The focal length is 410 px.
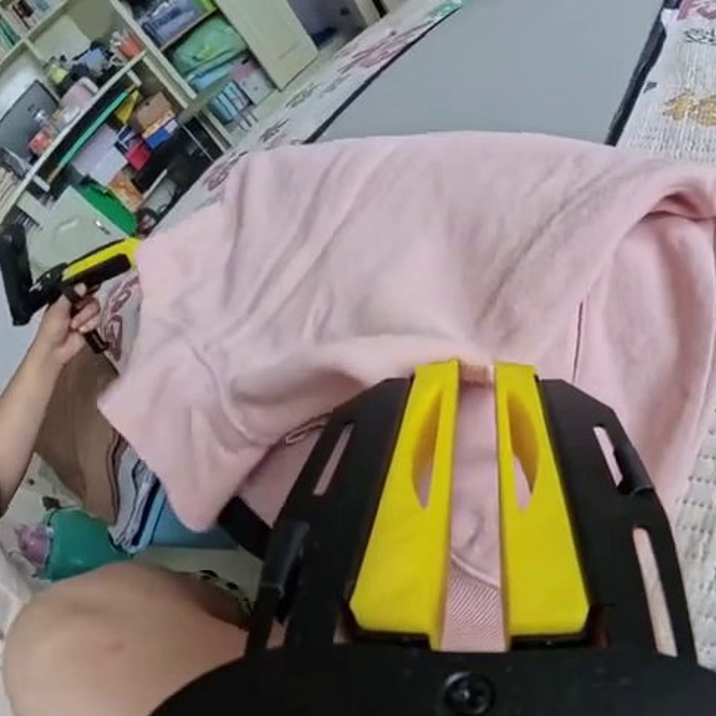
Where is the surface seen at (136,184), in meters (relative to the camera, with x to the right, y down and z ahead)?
(-1.662, -1.220, 2.753)

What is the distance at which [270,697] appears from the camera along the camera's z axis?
4.6cm

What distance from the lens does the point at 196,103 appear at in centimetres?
221.1

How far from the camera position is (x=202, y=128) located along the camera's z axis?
253.4 cm

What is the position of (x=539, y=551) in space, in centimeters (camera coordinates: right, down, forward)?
(3.0, 3.4, 6.2)

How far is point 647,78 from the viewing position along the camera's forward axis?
360 millimetres

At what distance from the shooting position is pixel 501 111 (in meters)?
0.445

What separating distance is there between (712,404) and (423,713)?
0.260m

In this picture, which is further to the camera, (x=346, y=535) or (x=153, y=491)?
(x=153, y=491)

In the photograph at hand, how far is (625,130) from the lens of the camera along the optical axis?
13.30 inches

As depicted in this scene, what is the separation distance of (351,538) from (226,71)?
3.352m

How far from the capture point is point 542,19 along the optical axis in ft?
1.843

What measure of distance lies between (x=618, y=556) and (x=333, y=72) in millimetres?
1267

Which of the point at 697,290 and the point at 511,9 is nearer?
the point at 697,290

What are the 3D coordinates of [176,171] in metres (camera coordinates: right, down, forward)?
(-1.380, -1.322, 2.814)

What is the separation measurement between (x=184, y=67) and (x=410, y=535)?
328.6 cm

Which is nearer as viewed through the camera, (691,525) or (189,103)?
(691,525)

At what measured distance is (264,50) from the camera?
2548 mm

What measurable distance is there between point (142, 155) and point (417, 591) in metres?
3.338

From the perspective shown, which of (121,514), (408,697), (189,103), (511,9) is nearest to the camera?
(408,697)

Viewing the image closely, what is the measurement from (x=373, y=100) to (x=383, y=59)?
0.994ft

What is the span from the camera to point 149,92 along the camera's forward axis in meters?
2.406

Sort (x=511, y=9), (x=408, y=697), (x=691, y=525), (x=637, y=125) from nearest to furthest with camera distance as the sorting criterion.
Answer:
(x=408, y=697), (x=691, y=525), (x=637, y=125), (x=511, y=9)
